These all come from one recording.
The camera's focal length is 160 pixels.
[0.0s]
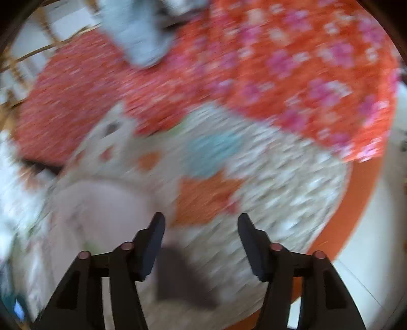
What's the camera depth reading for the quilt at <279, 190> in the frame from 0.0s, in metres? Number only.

0.172

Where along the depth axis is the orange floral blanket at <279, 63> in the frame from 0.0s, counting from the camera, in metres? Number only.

0.146

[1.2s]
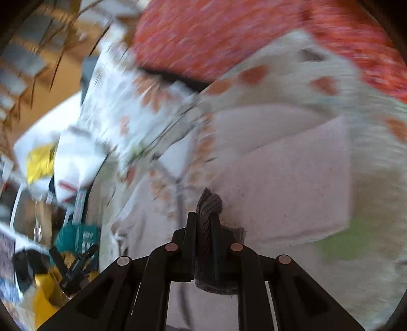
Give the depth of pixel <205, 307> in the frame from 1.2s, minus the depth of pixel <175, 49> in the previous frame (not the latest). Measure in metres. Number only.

-0.083

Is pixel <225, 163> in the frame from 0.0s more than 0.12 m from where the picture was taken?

Yes.

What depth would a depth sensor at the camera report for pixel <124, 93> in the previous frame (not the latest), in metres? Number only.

0.436

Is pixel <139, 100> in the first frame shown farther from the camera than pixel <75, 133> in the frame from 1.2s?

No.

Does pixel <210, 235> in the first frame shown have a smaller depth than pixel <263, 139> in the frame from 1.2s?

Yes.

